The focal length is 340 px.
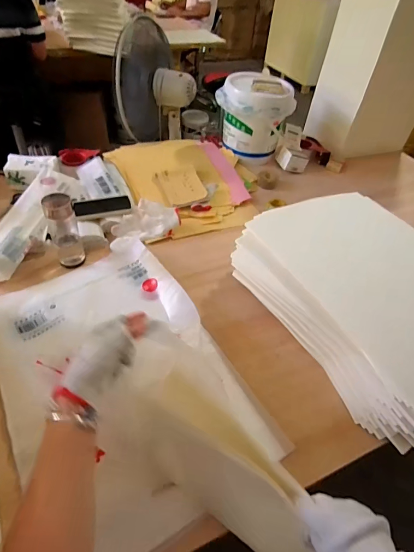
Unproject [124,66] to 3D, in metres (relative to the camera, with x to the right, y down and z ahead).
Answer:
(-0.301, -0.761, 1.242)

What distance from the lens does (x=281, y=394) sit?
2.274 feet

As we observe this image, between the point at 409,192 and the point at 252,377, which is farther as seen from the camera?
the point at 409,192

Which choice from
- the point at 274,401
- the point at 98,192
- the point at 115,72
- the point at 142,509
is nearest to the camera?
the point at 142,509

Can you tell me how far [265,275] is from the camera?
2.536 ft

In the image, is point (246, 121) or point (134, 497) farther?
point (246, 121)

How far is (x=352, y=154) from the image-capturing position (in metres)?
1.409

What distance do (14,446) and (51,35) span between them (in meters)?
2.345

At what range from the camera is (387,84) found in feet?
4.133

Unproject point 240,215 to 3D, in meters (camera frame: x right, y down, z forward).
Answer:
(0.106, -0.191, 1.077)

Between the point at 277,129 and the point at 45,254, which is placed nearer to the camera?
the point at 45,254

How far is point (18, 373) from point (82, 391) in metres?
0.331

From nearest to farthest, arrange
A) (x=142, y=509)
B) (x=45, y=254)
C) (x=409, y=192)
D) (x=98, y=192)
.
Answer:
1. (x=142, y=509)
2. (x=45, y=254)
3. (x=98, y=192)
4. (x=409, y=192)

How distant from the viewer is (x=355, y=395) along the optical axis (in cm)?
63.4

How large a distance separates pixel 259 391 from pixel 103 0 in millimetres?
2352

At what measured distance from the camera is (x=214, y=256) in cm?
105.6

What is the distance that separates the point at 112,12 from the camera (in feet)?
6.731

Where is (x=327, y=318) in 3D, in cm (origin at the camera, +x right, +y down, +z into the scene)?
(23.3, 8.3, 65.6)

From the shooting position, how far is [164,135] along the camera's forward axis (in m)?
1.438

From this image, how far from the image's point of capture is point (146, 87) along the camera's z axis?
132.2 cm

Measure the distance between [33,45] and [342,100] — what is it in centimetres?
157.6

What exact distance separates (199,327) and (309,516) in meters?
0.355

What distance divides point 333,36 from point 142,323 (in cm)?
141.5
